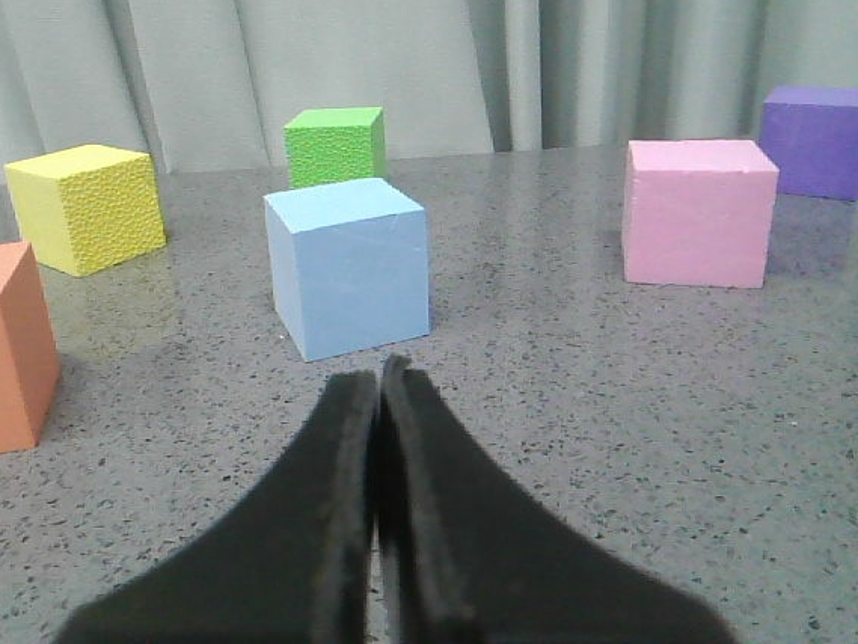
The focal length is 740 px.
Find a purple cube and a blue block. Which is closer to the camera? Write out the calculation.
Purple cube: at (808, 124), depth ≈ 46.8 cm
Blue block: at (350, 240), depth ≈ 30.8 cm
Comparison: 30.8 < 46.8
Answer: blue block
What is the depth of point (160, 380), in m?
0.313
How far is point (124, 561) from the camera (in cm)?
21.9
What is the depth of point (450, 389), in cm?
29.3
